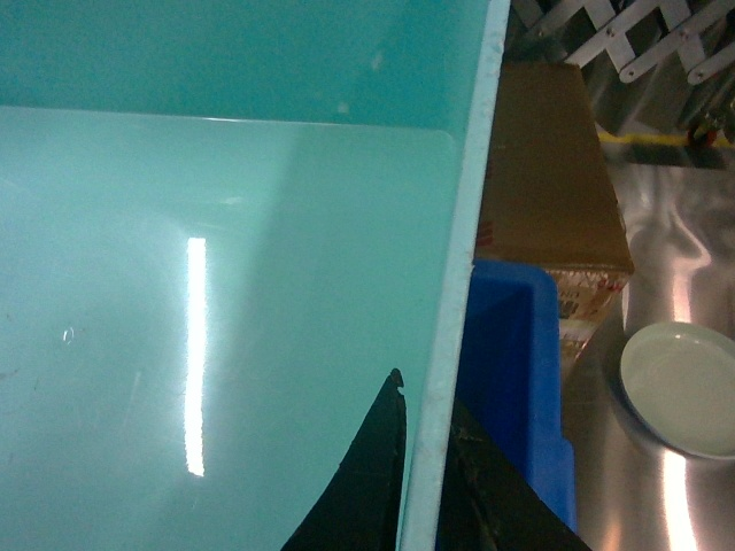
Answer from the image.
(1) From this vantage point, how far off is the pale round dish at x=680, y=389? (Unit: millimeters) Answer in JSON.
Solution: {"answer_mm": 609}
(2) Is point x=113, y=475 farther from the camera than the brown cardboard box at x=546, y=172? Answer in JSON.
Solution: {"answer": false}
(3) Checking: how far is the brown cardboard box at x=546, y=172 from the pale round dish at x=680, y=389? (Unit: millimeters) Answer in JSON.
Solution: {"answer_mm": 342}
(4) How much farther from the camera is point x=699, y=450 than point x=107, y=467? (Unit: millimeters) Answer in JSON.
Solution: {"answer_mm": 404}
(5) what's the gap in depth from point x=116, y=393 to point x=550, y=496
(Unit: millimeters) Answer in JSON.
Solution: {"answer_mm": 59}
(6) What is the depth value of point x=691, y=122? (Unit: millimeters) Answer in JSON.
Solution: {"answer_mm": 1445}
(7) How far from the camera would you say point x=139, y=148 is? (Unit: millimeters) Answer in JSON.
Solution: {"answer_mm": 196}
